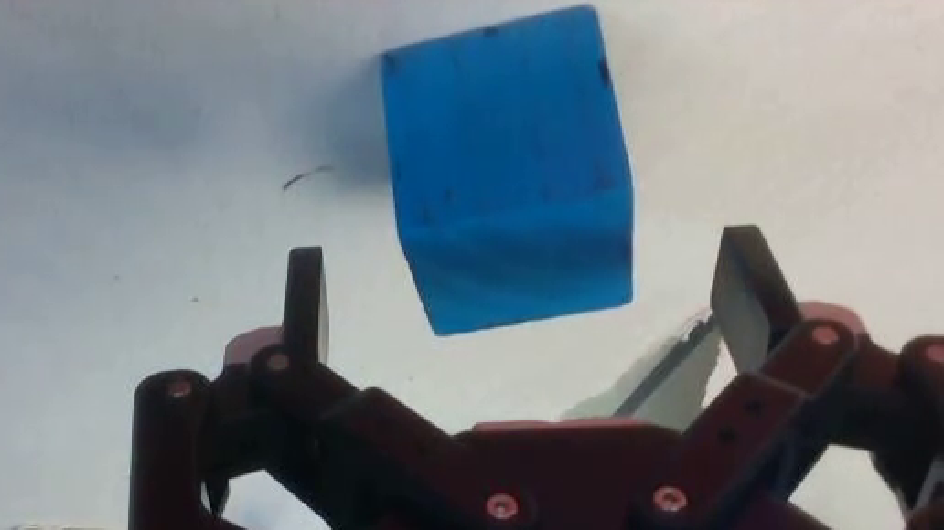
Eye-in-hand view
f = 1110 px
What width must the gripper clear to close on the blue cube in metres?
0.049 m
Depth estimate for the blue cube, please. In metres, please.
0.236 m
